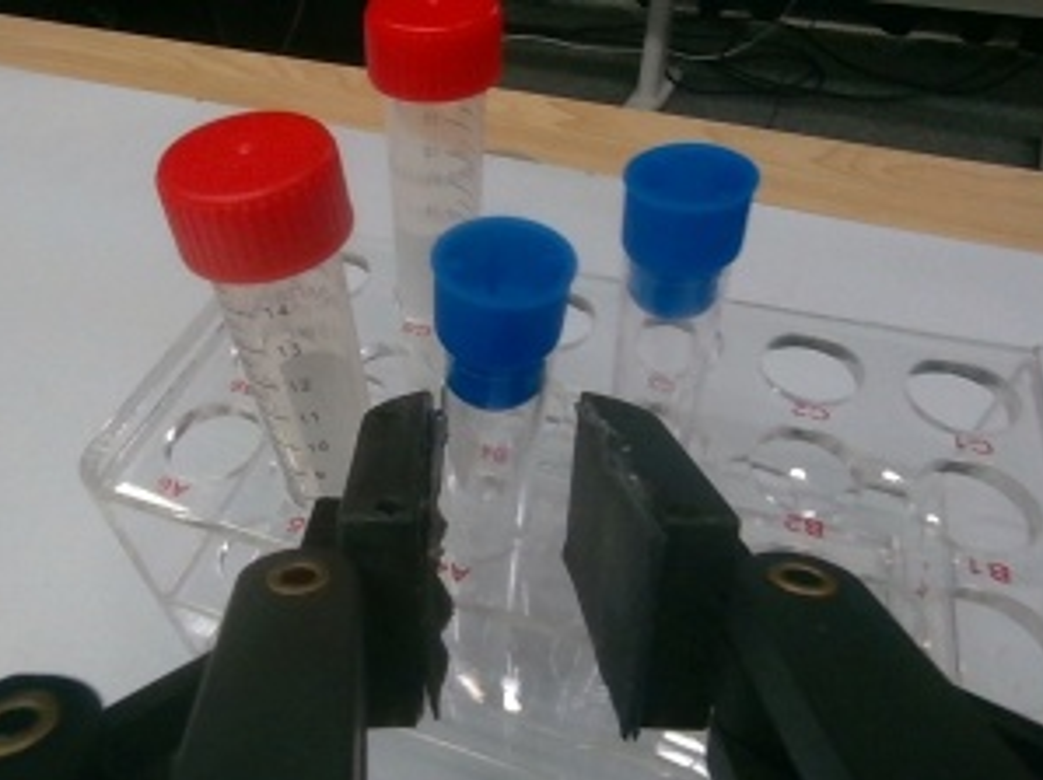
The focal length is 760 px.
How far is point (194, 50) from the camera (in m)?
0.470
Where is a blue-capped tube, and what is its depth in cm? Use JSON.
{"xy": [691, 180], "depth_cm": 9.4}
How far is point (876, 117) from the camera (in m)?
1.527
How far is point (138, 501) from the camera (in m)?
0.126
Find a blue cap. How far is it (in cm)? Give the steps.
Location: (498, 257)
Edge pixels: (504, 218), (504, 407)
Apparent size = 407 − 218 = 189 px
Actual size ≈ 1.9 cm
Distance = focal length × actual size ÷ apparent size = 760 × 1.9 ÷ 189 = 7.6 cm
